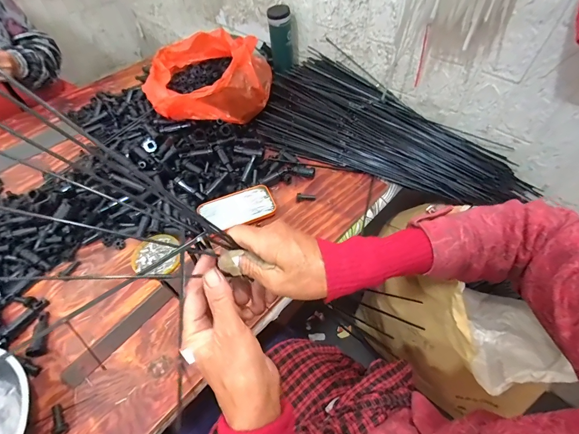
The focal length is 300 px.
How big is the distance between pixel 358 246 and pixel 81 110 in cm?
90.8

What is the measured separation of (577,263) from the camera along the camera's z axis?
24.1 cm

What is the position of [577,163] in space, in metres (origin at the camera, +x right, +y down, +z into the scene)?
(0.554, -0.104, 0.572)

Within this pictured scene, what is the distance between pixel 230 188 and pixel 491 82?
0.56 m

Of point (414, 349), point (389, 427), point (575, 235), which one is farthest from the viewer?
point (414, 349)

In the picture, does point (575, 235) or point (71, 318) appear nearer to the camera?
point (575, 235)

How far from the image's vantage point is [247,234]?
0.29m

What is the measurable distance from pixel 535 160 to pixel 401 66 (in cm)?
35.0

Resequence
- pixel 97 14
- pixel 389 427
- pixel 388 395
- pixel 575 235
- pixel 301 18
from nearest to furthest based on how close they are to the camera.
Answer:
pixel 575 235 → pixel 389 427 → pixel 388 395 → pixel 301 18 → pixel 97 14

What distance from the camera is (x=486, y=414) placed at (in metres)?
0.36

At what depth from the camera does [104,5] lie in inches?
60.85

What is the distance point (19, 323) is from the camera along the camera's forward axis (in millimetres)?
488

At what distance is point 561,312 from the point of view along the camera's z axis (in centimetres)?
24.6

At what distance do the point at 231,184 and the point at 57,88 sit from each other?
1086 millimetres

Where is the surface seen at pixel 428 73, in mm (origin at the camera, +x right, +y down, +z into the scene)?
(307, -319, 662)

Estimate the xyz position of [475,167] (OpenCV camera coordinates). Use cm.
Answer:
(38.2, -10.1, 61.2)

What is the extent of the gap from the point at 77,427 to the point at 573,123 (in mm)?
926

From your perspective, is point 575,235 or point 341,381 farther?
point 341,381

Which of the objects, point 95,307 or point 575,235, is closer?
point 575,235

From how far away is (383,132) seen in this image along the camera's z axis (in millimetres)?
672

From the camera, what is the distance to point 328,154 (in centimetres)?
68.6

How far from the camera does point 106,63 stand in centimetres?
166.9

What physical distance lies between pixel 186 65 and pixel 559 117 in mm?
848
